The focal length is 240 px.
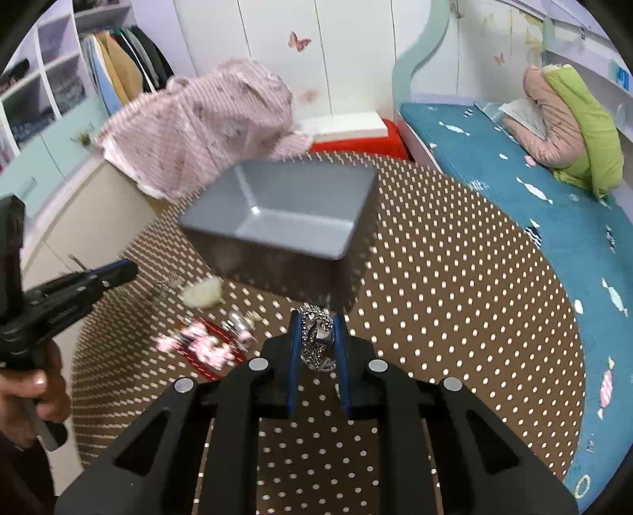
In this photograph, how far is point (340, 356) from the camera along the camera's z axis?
0.082m

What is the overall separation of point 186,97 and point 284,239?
2.313ft

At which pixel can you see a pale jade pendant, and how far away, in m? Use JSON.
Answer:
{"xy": [202, 295], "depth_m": 0.202}

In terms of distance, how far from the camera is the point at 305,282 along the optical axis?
6.39 inches

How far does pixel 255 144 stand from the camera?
96.7cm

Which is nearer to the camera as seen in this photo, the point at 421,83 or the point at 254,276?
the point at 254,276

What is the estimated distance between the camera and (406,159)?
1136 millimetres

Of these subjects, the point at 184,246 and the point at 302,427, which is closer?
the point at 302,427

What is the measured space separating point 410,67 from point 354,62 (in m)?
0.317

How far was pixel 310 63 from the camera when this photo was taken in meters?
1.027

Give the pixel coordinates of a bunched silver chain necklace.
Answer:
[319, 343]

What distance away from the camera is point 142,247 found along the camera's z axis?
0.281m

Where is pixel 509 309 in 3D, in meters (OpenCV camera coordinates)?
(0.157, 0.042, 0.150)

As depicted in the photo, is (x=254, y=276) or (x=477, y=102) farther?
(x=477, y=102)

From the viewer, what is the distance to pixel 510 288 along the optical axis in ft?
0.537

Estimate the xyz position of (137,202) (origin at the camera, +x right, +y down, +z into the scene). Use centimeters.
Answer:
(-79.1, -24.4, 84.5)

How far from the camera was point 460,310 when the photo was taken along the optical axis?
0.530 feet

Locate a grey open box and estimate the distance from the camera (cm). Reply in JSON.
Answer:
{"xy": [285, 214], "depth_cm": 25.8}

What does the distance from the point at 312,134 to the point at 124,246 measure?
3.361 feet

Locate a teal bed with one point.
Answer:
(534, 206)

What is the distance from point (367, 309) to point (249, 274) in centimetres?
9.6
